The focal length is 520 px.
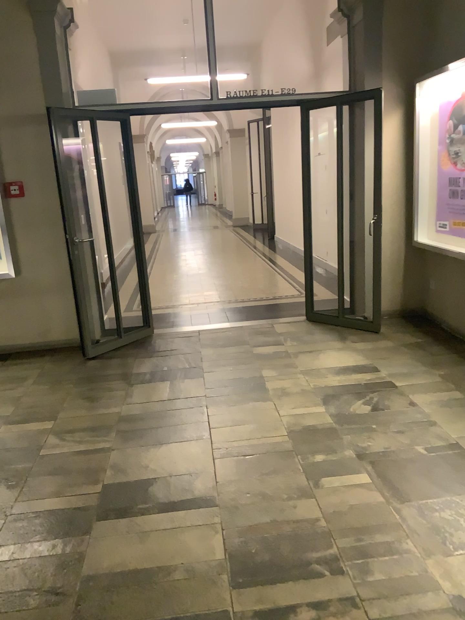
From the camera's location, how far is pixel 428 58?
4496mm

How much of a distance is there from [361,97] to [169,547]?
14.0 feet

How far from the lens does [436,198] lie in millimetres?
4605

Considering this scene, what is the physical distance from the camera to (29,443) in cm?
311

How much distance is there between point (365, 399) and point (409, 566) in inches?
59.3

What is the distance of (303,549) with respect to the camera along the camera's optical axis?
2.09 m

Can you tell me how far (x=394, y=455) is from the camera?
2.72m

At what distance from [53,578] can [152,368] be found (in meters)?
2.28

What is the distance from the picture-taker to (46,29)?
4355 mm

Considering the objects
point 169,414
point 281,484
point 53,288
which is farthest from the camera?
point 53,288

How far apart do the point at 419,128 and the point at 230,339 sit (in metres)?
2.54

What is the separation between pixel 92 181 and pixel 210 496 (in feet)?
10.0

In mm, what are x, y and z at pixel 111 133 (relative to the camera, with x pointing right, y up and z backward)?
(-1071, 1516, -4602)

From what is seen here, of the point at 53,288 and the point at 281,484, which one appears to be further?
the point at 53,288

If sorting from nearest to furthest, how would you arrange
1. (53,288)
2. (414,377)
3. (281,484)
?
(281,484) < (414,377) < (53,288)

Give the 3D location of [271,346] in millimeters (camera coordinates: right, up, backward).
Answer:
(353, -383, -4574)

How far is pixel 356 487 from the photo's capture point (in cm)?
248

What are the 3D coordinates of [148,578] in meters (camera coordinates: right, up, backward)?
(-0.32, -1.07, -1.99)

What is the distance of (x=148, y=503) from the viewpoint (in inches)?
96.5

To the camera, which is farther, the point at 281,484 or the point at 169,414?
the point at 169,414

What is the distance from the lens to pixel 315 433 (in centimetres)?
301

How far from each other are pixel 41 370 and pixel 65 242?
44.0 inches

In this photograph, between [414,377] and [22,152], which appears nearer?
[414,377]
